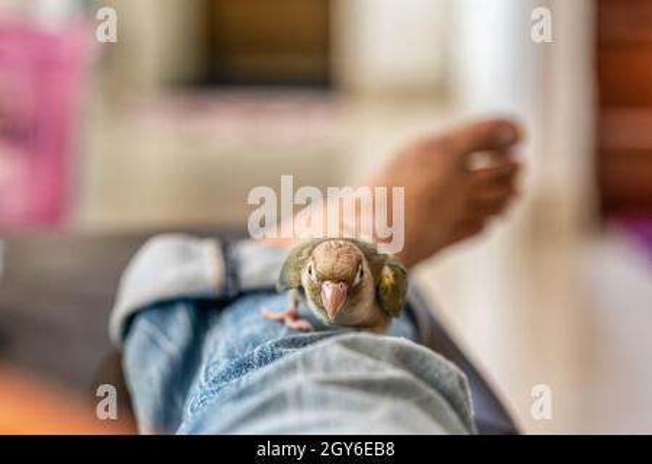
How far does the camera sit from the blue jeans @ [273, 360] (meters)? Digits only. 0.941
